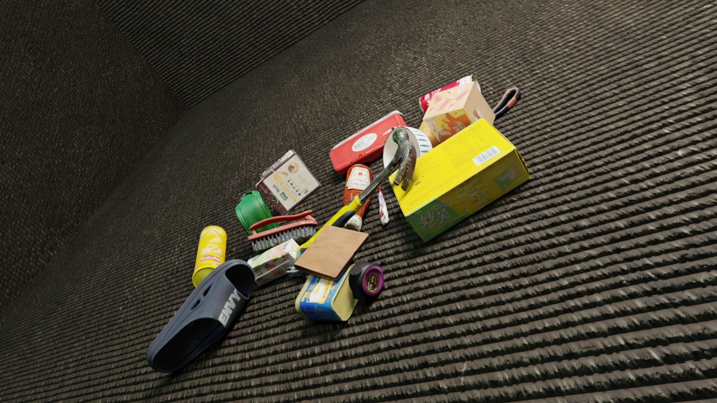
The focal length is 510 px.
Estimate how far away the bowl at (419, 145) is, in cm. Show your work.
Edges: (382, 154), (431, 142)
Actual size parallel to the image plane ≈ 10.0 cm
Size in pixels = √((431 - 382)² + (154 - 142)²) = 50 px
Depth = focal length × actual size / size in pixels = 510 × 10.0 / 50 = 102.0 cm
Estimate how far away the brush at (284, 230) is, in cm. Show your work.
Edges: (247, 239), (315, 219)
Actual size parallel to the image plane ≈ 15.1 cm
Size in pixels = √((315 - 247)² + (239 - 219)²) = 71 px
Depth = focal length × actual size / size in pixels = 510 × 15.1 / 71 = 108.5 cm
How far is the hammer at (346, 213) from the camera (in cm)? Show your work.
Edges: (402, 127), (297, 257)
Actual size parallel to the image plane ≈ 31.4 cm
Size in pixels = √((402 - 297)² + (257 - 127)²) = 167 px
Depth = focal length × actual size / size in pixels = 510 × 31.4 / 167 = 95.9 cm
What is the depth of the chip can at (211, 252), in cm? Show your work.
Edges: (209, 225), (197, 285)
Actual size parallel to the image plane ≈ 15.1 cm
Size in pixels = √((209 - 197)² + (285 - 225)²) = 61 px
Depth = focal length × actual size / size in pixels = 510 × 15.1 / 61 = 126.2 cm
